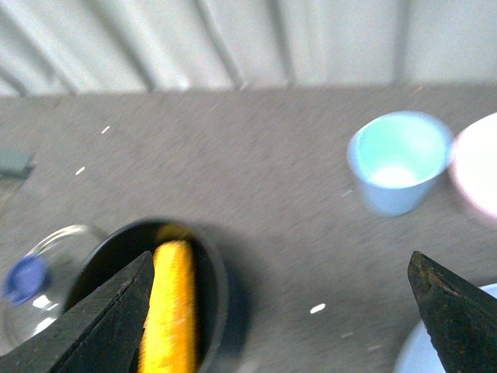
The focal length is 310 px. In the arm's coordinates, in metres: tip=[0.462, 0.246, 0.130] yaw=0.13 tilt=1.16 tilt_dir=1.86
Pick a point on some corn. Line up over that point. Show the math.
Corn: pixel (172, 304)
Where the gripper would land: (342, 351)
Gap right in the picture ≈ -0.149 m
Gap up in the picture ≈ 0.040 m
Picture right, in the arm's axes = (cos(yaw), sin(yaw)) = (cos(0.13), sin(0.13)) = (0.992, 0.130)
Picture up, in the arm's axes = (-sin(yaw), cos(yaw)) = (-0.130, 0.992)
Move = gap right × picture right + gap up × picture up = -0.149 × (0.992, 0.130) + 0.040 × (-0.130, 0.992) = (-0.153, 0.020) m
Target = tip + move = (0.462, 0.246) + (-0.153, 0.020) = (0.309, 0.266) m
Length of the move = √((-0.153)² + 0.020²) = 0.154 m
Lined up before moving (within 0.02 m)? 0.154 ≥ 0.02, so no
